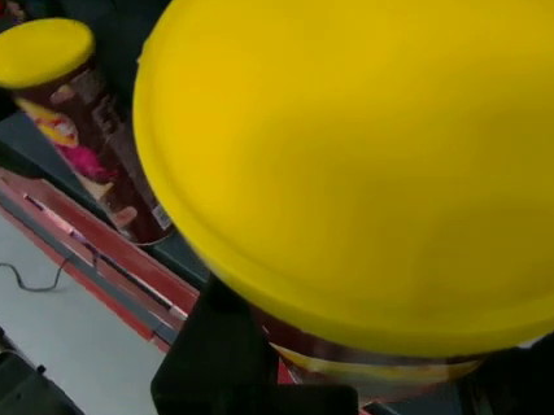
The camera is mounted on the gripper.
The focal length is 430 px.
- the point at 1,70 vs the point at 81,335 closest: point at 1,70
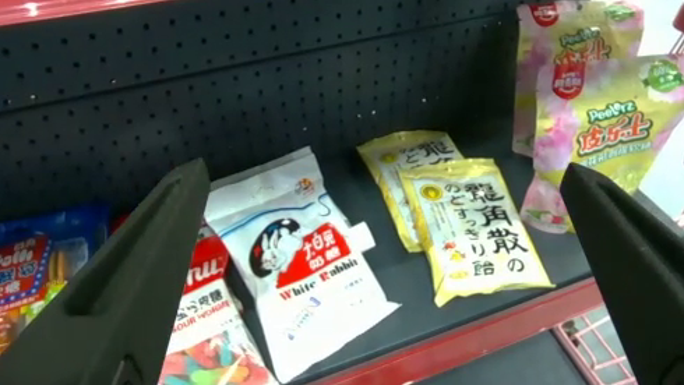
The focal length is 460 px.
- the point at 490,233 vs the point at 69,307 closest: point at 69,307
